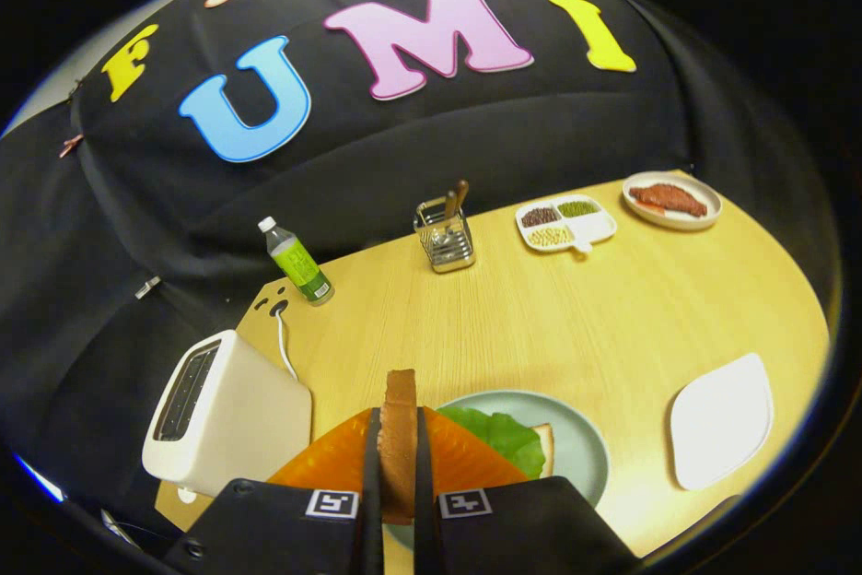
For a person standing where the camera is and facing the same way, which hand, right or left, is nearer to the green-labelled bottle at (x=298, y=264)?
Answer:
left
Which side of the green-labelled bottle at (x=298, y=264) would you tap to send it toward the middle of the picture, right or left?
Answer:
left
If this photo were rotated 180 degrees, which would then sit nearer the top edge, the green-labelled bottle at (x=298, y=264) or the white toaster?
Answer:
the white toaster
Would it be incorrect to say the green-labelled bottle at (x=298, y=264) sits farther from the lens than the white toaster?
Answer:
no
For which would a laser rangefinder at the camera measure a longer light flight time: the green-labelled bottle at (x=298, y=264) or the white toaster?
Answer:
the green-labelled bottle
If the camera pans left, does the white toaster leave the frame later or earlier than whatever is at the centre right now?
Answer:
later
